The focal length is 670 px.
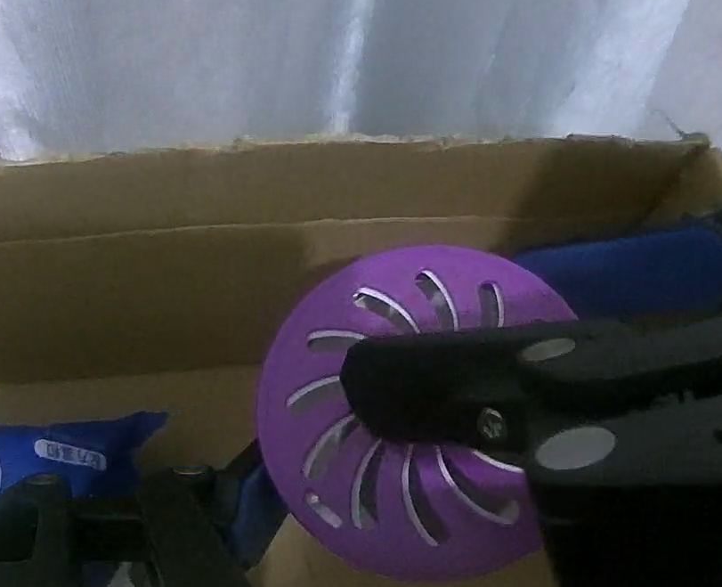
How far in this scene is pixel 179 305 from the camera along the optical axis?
0.573 ft

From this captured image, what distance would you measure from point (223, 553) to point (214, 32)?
19.9 centimetres

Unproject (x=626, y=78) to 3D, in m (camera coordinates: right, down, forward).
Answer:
(0.130, -0.108, 0.299)

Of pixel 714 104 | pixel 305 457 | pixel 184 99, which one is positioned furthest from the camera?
pixel 714 104

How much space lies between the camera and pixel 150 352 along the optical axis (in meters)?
0.191

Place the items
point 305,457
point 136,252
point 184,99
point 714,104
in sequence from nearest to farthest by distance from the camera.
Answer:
point 305,457 < point 136,252 < point 184,99 < point 714,104

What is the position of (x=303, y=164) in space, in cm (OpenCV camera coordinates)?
(-1.3, -2.8, 14.1)

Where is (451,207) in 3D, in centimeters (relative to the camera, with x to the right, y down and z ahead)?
(2.2, -2.1, 16.3)

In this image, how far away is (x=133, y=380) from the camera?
7.83 inches

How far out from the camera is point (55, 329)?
172 millimetres

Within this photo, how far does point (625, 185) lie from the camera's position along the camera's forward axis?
16.6cm

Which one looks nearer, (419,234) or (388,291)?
(388,291)

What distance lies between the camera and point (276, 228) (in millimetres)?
157

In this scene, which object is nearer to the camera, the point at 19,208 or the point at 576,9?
the point at 19,208

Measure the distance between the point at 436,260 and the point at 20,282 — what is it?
0.105m

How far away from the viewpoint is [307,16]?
247mm

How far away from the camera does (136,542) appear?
9.2 cm

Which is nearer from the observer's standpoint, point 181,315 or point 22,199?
point 22,199

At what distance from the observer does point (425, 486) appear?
4.23 inches

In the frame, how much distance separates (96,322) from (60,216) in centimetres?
4.4

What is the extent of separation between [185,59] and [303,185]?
0.117m

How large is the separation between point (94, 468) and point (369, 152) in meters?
0.107

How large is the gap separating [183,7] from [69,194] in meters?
0.111
